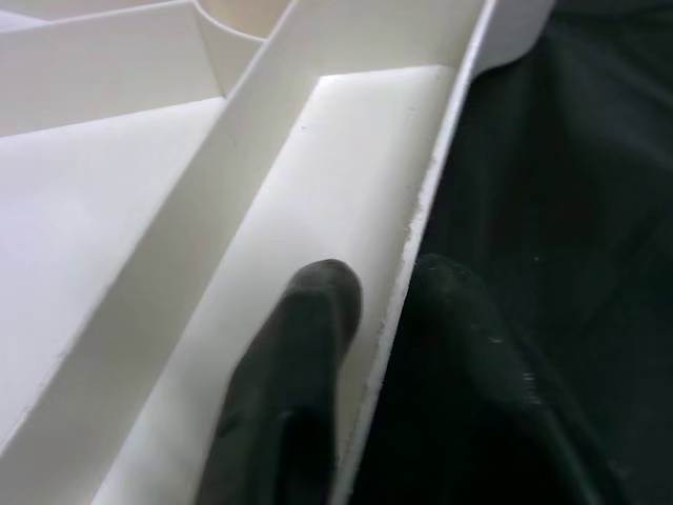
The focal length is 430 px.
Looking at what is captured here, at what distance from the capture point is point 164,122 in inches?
7.31

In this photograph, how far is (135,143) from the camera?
183 millimetres

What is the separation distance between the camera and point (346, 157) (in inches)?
6.49

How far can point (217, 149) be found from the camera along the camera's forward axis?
0.427ft

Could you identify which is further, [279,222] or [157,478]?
[279,222]

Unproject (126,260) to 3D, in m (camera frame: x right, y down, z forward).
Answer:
(-0.057, 0.003, 0.111)

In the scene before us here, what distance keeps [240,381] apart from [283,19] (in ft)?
0.39

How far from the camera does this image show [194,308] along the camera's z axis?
140 mm

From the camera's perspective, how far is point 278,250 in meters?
0.15

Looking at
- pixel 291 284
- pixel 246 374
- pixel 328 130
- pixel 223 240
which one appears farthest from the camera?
pixel 328 130

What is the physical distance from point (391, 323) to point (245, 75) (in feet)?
0.38

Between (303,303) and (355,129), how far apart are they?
0.381ft

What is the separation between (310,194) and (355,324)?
0.08 metres

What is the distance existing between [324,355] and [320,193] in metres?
0.10

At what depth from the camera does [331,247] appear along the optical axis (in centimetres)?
14.1

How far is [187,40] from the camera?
173 mm

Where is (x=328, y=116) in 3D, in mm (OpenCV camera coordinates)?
(-6, -55, 176)

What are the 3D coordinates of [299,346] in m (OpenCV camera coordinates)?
(-0.006, 0.014, 0.062)

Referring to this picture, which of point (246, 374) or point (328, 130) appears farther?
point (328, 130)

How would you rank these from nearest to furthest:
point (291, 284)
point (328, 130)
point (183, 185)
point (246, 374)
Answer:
point (246, 374), point (291, 284), point (183, 185), point (328, 130)

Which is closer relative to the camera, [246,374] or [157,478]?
[246,374]

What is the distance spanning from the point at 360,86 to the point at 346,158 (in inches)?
1.58

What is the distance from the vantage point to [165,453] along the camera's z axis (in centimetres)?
11.9
